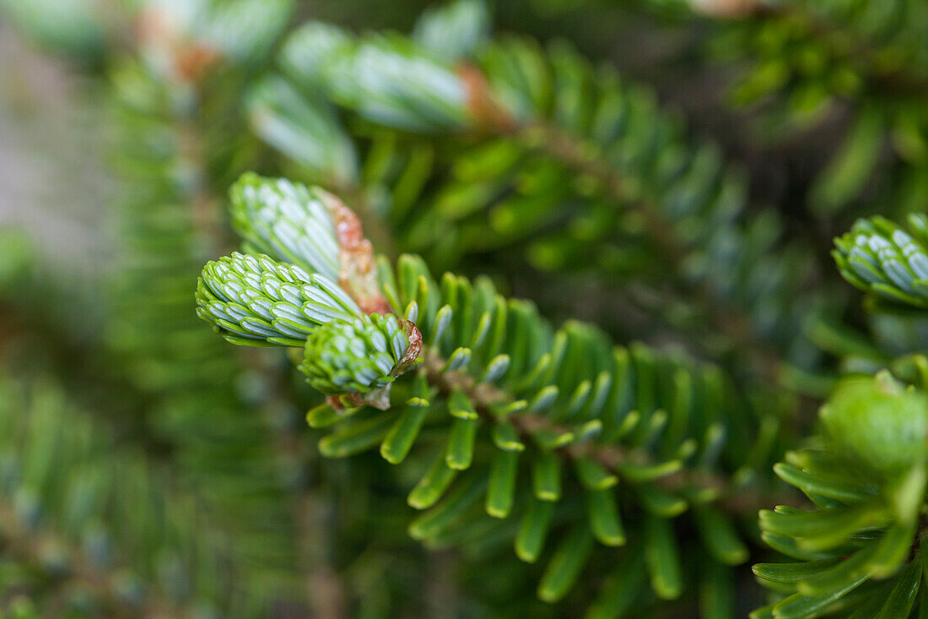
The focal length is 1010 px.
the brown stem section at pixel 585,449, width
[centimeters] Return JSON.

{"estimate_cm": 0.3}

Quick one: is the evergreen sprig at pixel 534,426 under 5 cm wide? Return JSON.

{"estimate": true}

